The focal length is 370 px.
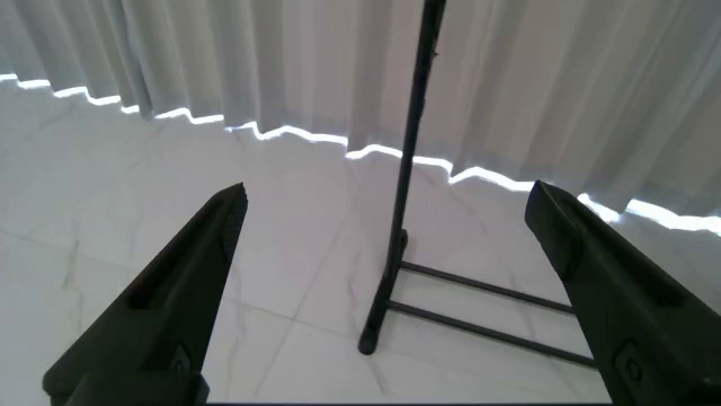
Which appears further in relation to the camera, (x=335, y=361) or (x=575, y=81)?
(x=575, y=81)

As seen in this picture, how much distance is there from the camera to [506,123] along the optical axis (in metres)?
1.315

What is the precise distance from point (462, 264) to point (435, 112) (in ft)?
1.947

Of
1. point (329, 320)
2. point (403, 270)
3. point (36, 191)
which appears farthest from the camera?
point (36, 191)

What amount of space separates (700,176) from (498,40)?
2.737 feet

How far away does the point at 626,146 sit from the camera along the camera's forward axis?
1206 millimetres

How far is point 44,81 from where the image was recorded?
5.597 ft

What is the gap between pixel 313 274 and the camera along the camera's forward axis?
0.986 m

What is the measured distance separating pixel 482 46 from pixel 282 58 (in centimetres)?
73.9

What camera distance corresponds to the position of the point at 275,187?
4.135 ft

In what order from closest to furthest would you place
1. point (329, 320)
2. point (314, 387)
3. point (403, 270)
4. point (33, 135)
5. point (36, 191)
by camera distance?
point (314, 387), point (329, 320), point (403, 270), point (36, 191), point (33, 135)

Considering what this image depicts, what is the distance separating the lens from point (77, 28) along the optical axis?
1487mm

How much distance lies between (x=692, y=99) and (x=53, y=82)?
97.49 inches

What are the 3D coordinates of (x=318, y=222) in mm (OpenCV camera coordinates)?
(-128, 53, 1142)

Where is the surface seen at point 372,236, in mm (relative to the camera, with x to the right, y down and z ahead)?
(39, 93, 1119)

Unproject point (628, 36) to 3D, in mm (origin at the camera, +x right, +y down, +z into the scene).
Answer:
(776, -490, 1052)

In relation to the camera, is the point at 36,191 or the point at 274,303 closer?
the point at 274,303

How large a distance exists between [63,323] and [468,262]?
1.024 meters

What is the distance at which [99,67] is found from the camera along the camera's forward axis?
155.9 cm

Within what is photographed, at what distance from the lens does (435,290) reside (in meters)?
0.976

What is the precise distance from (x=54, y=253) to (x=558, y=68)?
1564 millimetres

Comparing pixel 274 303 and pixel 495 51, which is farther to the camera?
pixel 495 51

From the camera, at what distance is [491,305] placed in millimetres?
949
